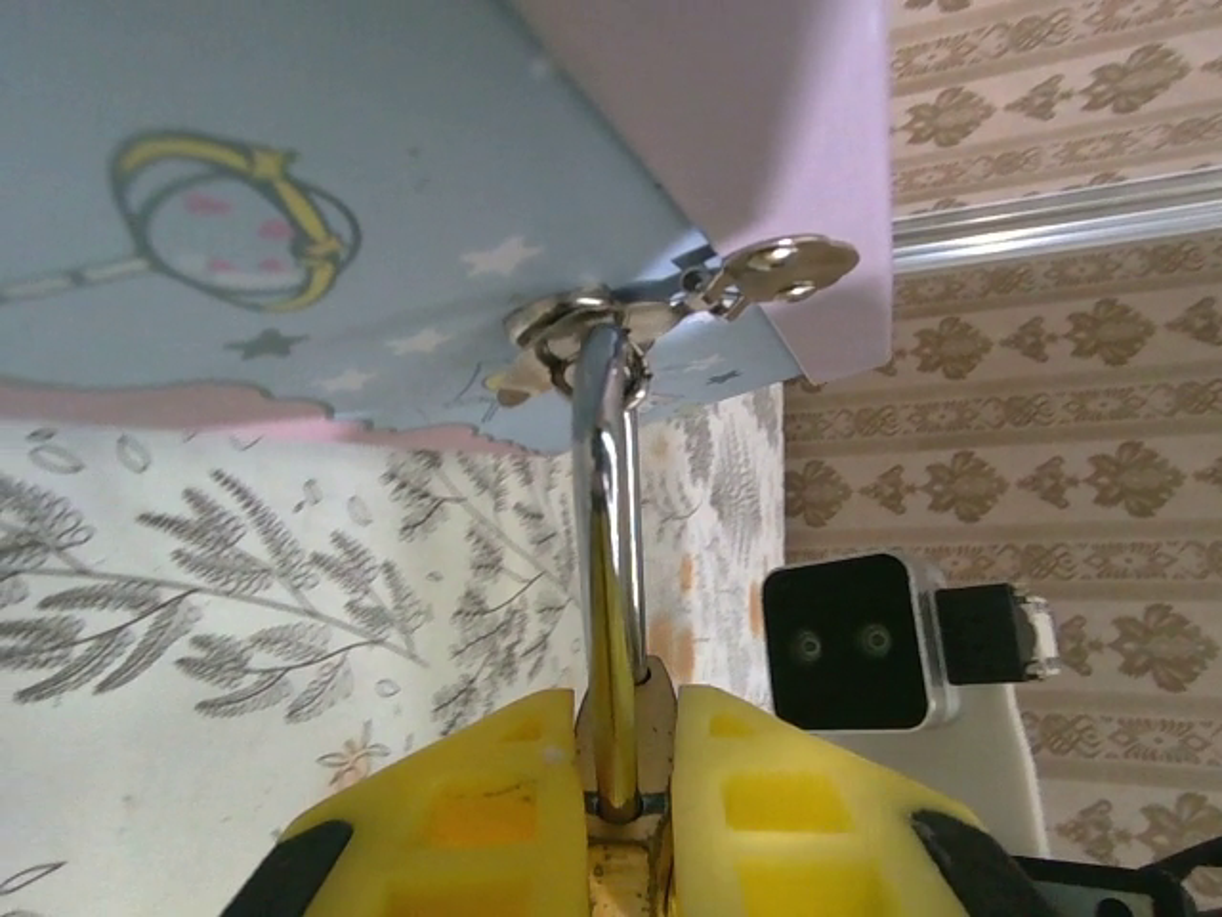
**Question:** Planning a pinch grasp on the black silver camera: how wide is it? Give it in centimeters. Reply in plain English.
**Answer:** That'd be about 3.9 cm.

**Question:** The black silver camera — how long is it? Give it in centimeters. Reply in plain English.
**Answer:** around 7.0 cm

